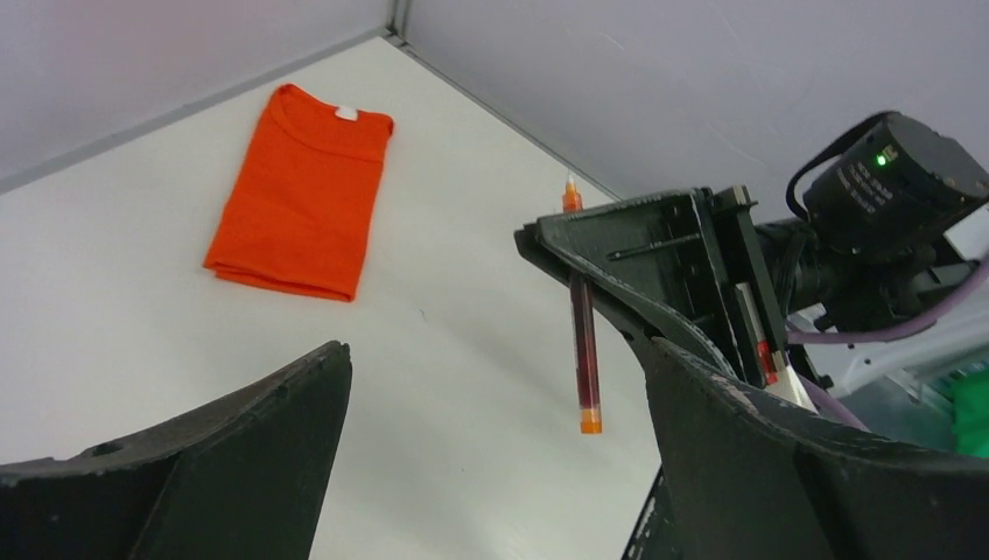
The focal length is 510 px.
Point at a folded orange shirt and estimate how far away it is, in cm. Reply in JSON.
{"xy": [297, 193], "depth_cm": 58.4}
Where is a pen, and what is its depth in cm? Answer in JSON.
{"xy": [581, 350], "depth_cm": 22.4}
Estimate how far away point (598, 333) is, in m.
0.628
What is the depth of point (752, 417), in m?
0.086
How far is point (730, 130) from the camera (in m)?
0.711
